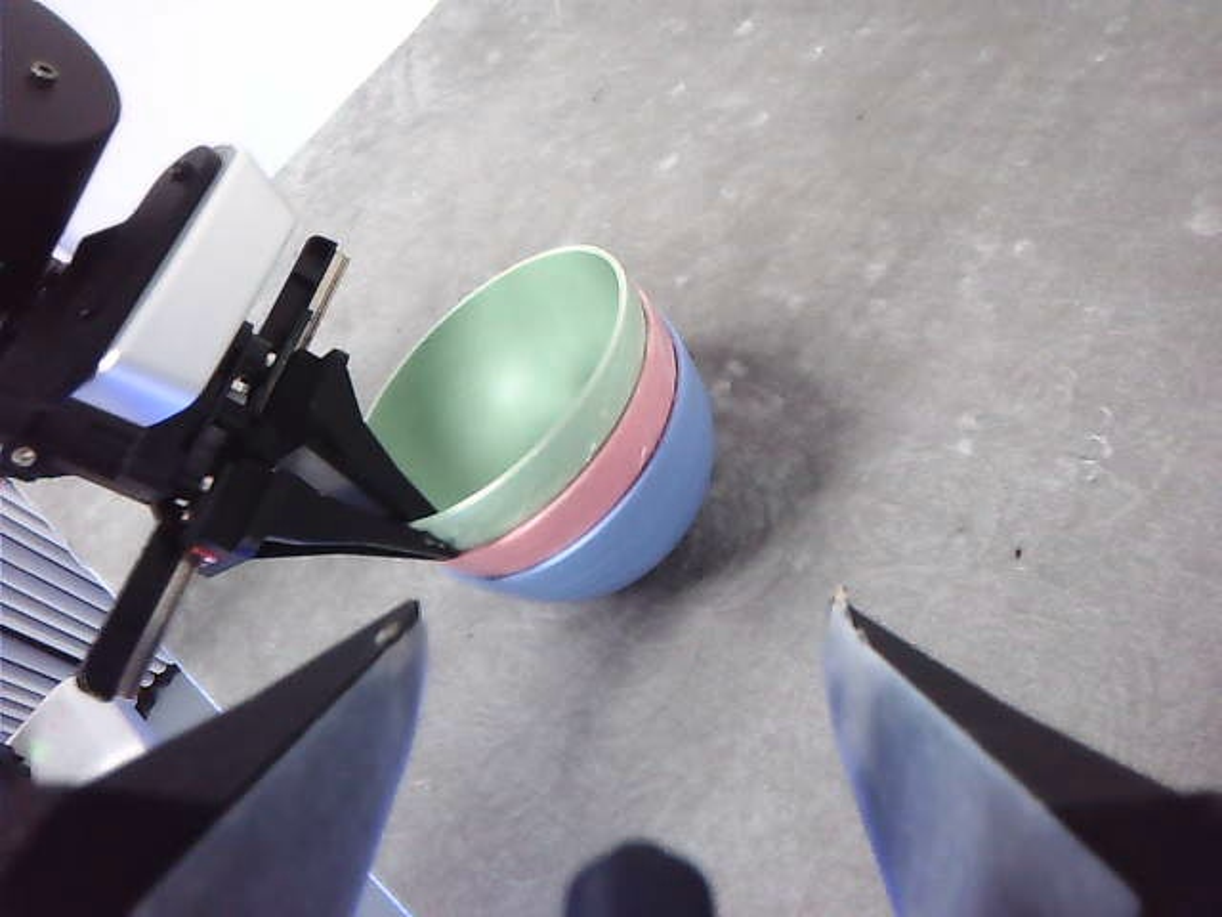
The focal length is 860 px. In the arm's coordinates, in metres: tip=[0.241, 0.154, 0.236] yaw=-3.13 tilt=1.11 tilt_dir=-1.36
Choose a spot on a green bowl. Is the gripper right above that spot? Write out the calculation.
Green bowl: at (499, 409)
Spot straight below the gripper: below the image
Gap right in the image ≈ -0.120 m
Gap up in the image ≈ 0.211 m
Image right, in the arm's axes = (cos(yaw), sin(yaw)) = (cos(-3.13), sin(-3.13)) = (-1.000, -0.012)
Image up, in the arm's axes = (-sin(yaw), cos(yaw)) = (0.012, -1.000)
Move = gap right × image right + gap up × image up = -0.120 × (-1.000, -0.012) + 0.211 × (0.012, -1.000) = (0.123, -0.210) m
New position = tip + move = (0.241, 0.154) + (0.123, -0.210) = (0.364, -0.056) m
Length of the move = √(0.123² + (-0.210)²) = 0.243 m
Lined up (within 0.02 m)? 0.243 ≥ 0.02, so no
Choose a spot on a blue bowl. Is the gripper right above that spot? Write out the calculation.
Blue bowl: at (646, 524)
Spot straight below the gripper: below the image
Gap right in the image ≈ -0.042 m
Gap up in the image ≈ 0.117 m
Image right, in the arm's axes = (cos(yaw), sin(yaw)) = (cos(-3.13), sin(-3.13)) = (-1.000, -0.012)
Image up, in the arm's axes = (-sin(yaw), cos(yaw)) = (0.012, -1.000)
Move = gap right × image right + gap up × image up = -0.042 × (-1.000, -0.012) + 0.117 × (0.012, -1.000) = (0.043, -0.116) m
New position = tip + move = (0.241, 0.154) + (0.043, -0.116) = (0.284, 0.038) m
Length of the move = √(0.043² + (-0.116)²) = 0.124 m
Lined up (within 0.02 m)? 0.124 ≥ 0.02, so no
